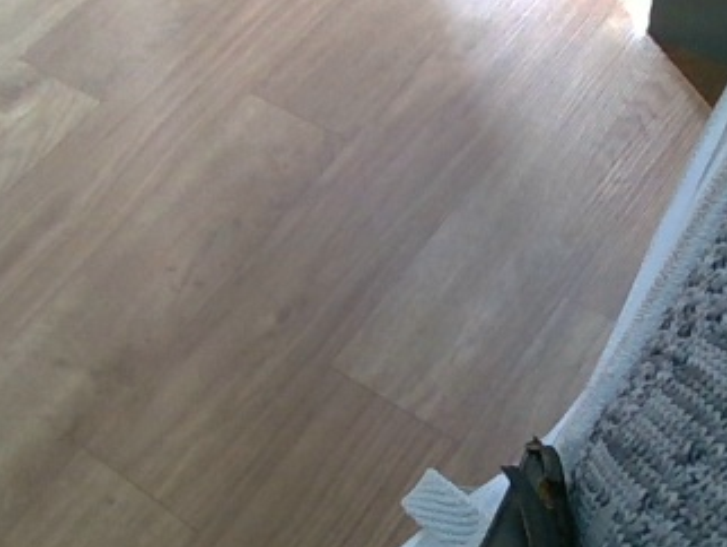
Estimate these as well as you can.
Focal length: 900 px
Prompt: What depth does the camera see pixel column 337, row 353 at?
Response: 0.616 metres

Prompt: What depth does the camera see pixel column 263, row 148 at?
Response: 0.735 metres

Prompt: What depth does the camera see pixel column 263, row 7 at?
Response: 0.829 metres

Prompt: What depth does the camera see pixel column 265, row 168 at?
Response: 0.722 metres

